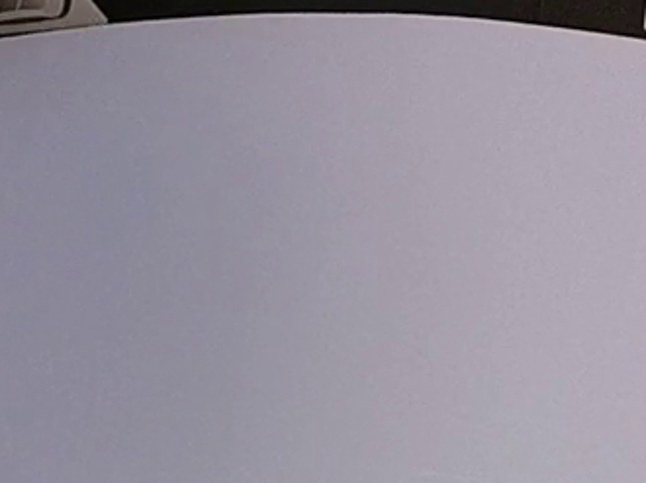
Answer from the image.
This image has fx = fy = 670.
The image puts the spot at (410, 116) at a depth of 0.471m.
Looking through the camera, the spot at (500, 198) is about 0.424m away.
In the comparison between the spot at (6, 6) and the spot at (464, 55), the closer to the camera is the spot at (464, 55).
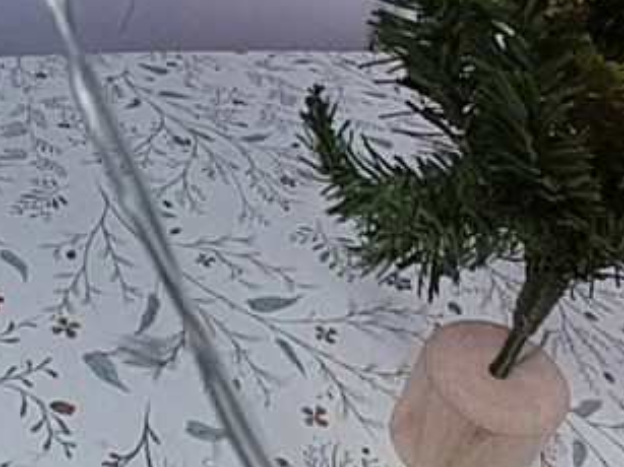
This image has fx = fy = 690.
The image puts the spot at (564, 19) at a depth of 0.156m.
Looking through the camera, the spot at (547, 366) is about 0.325m away.
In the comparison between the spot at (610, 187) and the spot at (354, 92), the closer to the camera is the spot at (610, 187).
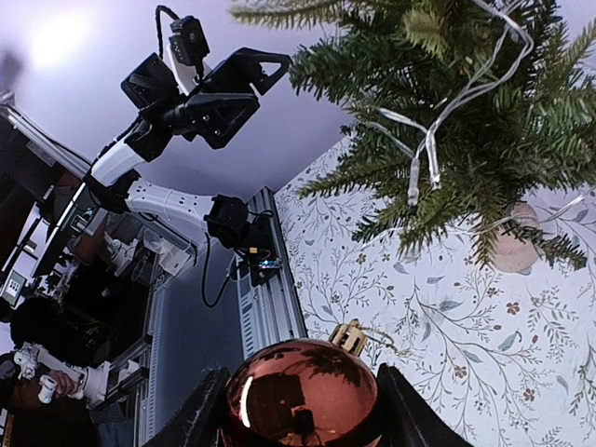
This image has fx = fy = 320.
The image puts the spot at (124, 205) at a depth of 0.606m.
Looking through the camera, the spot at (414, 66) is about 0.172m away.
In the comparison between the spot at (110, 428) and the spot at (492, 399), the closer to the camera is the spot at (492, 399).
